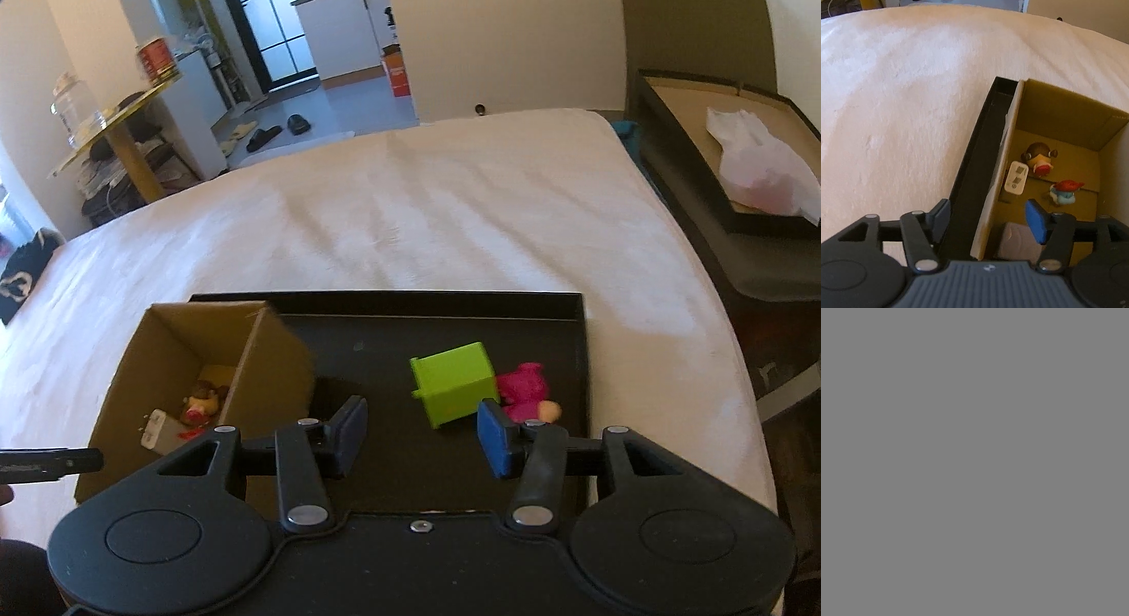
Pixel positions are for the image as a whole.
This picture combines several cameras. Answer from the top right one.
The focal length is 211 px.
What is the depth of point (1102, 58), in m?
0.463
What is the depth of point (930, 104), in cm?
32.8
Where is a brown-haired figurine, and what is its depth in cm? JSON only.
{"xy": [1038, 158], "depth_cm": 25.4}
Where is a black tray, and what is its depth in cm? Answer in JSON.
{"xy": [968, 157], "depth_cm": 27.3}
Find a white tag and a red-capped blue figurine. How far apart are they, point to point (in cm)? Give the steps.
White tag: at (1016, 177), depth ~ 22.3 cm
Red-capped blue figurine: at (1065, 191), depth ~ 22.3 cm
Gap in the image plane ~ 5.8 cm
Depth gap = 22.3 - 22.3 = 0.0 cm
Distance = sqrt(gap in the image plane**2 + depth gap**2) = sqrt(5.8**2 + 0.0**2) = 5.8 cm
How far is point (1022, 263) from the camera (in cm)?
6.1
